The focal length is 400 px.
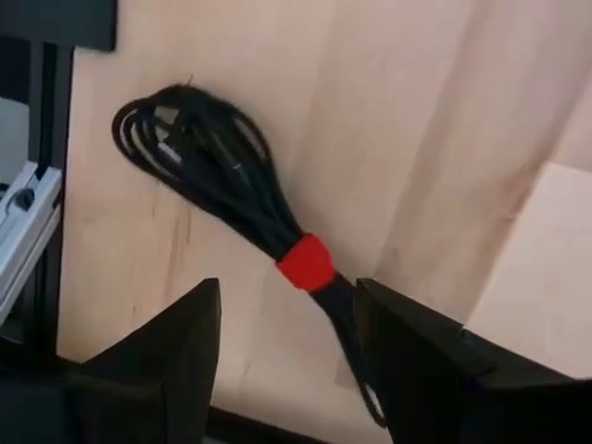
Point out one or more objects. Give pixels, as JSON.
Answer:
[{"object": "red tie", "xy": [306, 262]}]

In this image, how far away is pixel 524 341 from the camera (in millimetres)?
185

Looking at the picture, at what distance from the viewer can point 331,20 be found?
15.2 centimetres

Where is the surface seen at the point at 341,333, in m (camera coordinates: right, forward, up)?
(0.020, 0.180, -0.050)

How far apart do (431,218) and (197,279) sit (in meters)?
0.11

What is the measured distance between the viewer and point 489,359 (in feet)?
0.22

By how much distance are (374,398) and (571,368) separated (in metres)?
0.09

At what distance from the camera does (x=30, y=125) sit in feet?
0.57

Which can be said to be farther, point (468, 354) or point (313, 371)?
point (313, 371)

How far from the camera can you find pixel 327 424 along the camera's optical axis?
0.695 ft

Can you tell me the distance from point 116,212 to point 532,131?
0.590 feet

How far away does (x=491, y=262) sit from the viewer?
0.18m

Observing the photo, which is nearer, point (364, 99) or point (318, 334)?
point (364, 99)

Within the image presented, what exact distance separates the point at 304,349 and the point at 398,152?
0.342 ft

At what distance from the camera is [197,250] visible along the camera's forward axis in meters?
0.19

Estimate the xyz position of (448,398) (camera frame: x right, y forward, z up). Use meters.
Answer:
(0.025, 0.068, -0.029)

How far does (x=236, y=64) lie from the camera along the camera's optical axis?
0.525 feet
